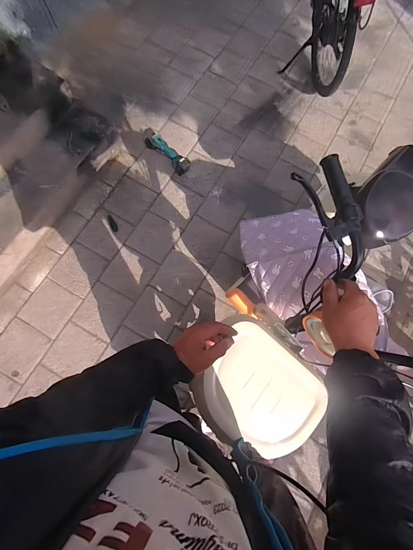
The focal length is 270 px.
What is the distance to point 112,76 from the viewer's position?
6.014 ft

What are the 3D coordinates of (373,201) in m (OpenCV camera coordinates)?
(0.582, -0.257, 0.930)

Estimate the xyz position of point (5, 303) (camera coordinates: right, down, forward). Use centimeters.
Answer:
(-109.1, 15.3, 144.8)

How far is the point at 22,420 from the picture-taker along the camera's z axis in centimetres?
34.3

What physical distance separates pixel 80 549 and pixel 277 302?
980 mm

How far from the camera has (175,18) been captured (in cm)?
194.8

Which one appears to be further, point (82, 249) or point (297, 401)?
point (82, 249)

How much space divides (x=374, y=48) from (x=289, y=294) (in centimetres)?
209.6

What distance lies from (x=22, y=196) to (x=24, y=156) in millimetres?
211

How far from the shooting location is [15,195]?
4.661 ft

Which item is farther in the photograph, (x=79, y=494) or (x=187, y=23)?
(x=187, y=23)

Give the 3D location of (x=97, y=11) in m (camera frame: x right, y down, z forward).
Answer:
(-0.728, -1.752, 1.779)

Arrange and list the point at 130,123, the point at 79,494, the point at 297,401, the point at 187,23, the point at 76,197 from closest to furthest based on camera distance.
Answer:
the point at 79,494
the point at 297,401
the point at 76,197
the point at 130,123
the point at 187,23

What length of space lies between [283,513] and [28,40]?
2.431 metres

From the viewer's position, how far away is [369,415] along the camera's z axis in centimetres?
35.1

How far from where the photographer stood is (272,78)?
6.157 ft

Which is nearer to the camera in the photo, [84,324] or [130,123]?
[84,324]

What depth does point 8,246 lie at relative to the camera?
1.346 m

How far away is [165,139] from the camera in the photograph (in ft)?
5.613

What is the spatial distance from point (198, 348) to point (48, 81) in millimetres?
1641

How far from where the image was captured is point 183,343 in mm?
495

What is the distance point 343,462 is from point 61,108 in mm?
1820

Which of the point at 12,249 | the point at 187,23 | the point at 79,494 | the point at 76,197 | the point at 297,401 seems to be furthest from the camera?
the point at 187,23
